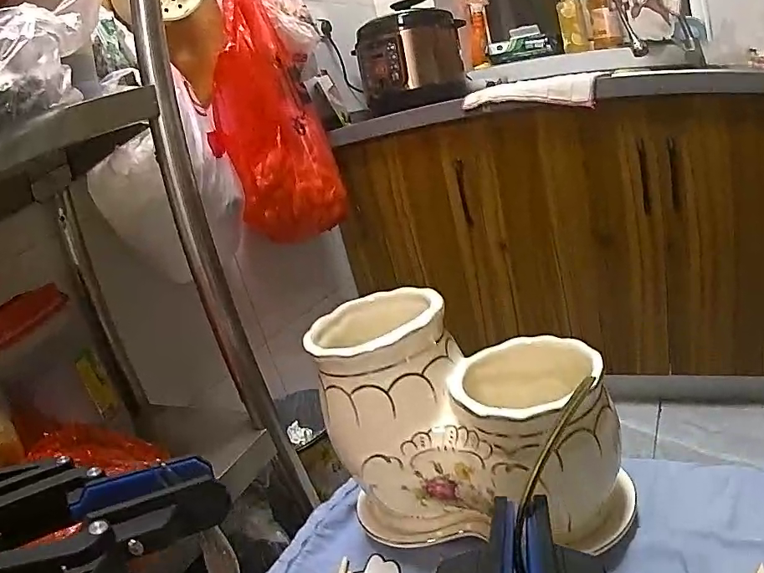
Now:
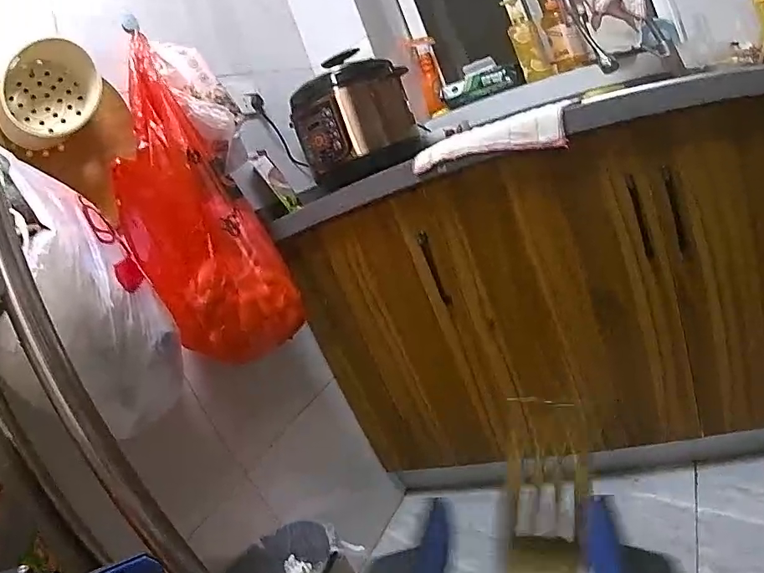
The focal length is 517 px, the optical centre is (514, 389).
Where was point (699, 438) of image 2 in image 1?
[666, 375]
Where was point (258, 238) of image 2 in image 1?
[319, 140]
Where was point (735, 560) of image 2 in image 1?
hidden
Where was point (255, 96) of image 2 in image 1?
[325, 22]
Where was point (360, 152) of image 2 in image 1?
[412, 86]
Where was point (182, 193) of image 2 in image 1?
[266, 89]
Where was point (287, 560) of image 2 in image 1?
[291, 425]
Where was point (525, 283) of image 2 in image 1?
[539, 216]
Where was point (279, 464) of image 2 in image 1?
[296, 341]
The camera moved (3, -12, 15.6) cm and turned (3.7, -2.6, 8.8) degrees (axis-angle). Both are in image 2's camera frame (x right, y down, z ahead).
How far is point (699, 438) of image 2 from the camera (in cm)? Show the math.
Match in image 1: (666, 375)
Lens distortion: too large to triangulate
Depth ≈ 105.5 cm
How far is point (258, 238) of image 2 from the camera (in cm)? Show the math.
Match in image 1: (319, 140)
Lens distortion: too large to triangulate
Depth ≈ 82.8 cm
